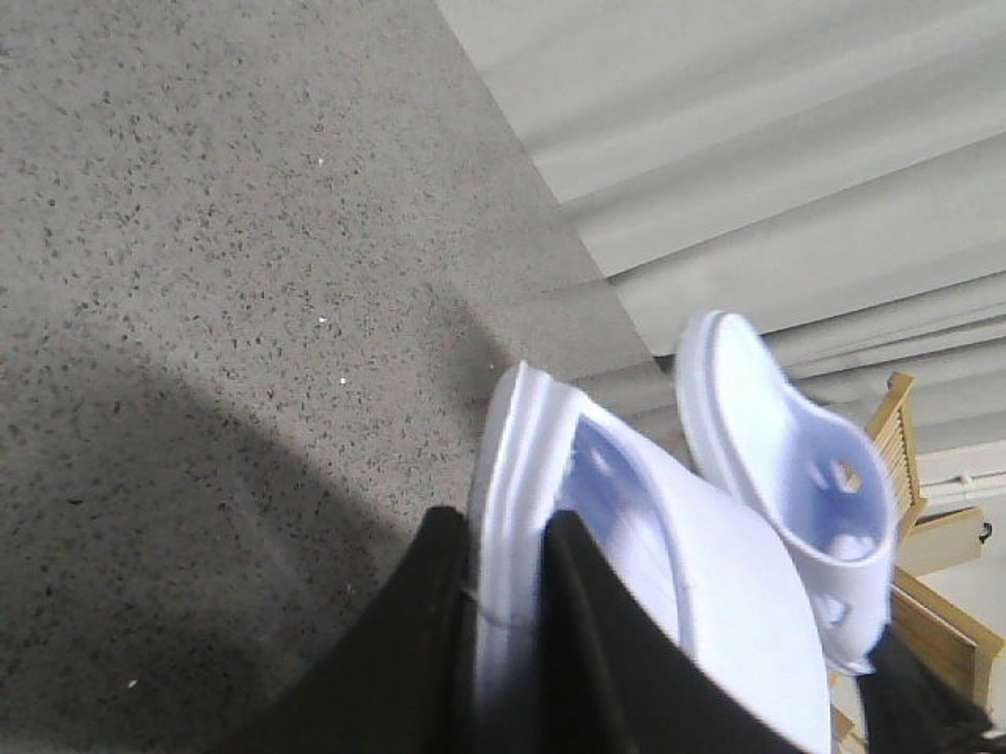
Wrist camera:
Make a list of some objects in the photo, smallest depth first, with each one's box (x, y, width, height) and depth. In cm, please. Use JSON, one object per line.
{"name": "white plastic object", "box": [468, 363, 362, 389], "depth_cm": 14.9}
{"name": "white plastic object", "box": [676, 311, 220, 363], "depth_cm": 40.1}
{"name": "wooden frame", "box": [893, 569, 113, 138], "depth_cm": 88.4}
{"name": "wooden frame", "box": [865, 372, 61, 168], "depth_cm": 99.3}

